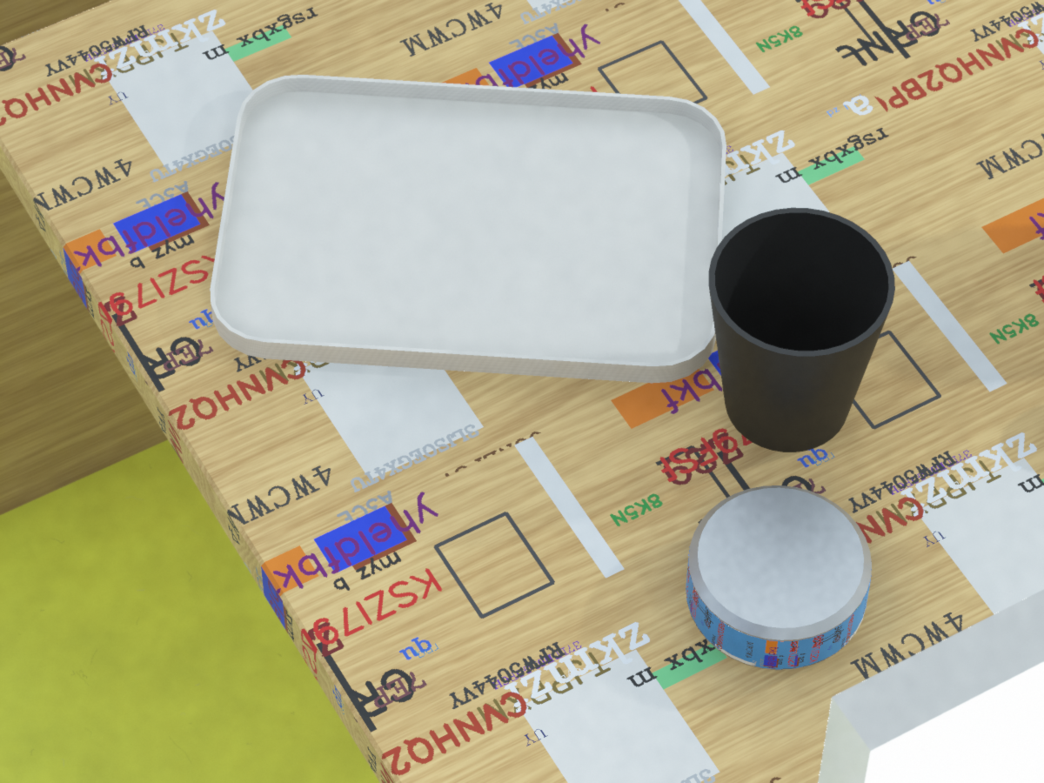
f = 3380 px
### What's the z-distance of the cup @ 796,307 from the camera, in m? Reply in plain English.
It's 1.6 meters away.

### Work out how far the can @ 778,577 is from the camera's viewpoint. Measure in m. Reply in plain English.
The depth is 1.6 meters.

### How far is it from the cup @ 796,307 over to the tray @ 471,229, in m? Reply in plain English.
They're about 0.2 meters apart.

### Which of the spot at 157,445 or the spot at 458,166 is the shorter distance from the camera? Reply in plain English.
The spot at 458,166 is the nearer one.

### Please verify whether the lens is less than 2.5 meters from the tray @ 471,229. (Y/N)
Y

